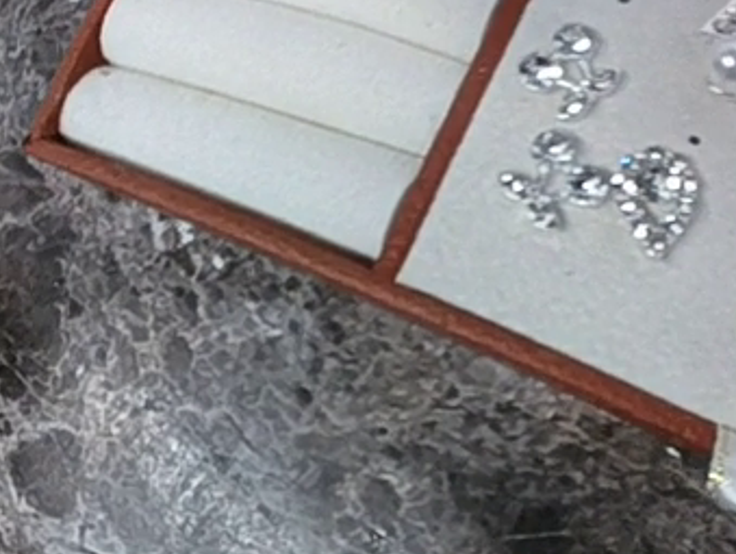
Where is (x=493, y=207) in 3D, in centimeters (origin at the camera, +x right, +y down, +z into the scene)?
(1.4, -0.8, 8.3)

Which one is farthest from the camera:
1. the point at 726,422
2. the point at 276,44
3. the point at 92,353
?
the point at 92,353

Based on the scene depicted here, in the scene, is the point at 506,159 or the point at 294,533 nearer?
the point at 506,159

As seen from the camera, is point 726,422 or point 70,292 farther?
point 70,292

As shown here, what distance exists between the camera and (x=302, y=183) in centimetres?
9.3

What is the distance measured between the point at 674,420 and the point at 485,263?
2.7 centimetres

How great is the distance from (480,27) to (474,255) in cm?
3.0

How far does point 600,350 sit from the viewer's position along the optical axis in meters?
0.077

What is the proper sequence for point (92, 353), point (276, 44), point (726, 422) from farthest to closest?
point (92, 353) → point (276, 44) → point (726, 422)

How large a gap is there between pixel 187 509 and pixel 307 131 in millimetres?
61

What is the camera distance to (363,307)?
0.110 m

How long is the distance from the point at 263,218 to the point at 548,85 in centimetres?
3.9

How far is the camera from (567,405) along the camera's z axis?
0.100m

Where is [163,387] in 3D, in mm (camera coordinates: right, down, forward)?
(-33, 17, 117)

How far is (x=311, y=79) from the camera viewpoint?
0.096 meters

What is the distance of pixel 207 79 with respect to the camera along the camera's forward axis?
10.2 centimetres

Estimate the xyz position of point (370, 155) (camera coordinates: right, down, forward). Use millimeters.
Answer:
(0, -15, 92)

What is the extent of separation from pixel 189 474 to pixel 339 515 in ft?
0.084

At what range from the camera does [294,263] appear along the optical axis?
0.092m

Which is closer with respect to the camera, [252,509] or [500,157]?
[500,157]

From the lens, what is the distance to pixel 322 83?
0.096 metres

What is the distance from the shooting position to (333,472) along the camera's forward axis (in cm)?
10.7
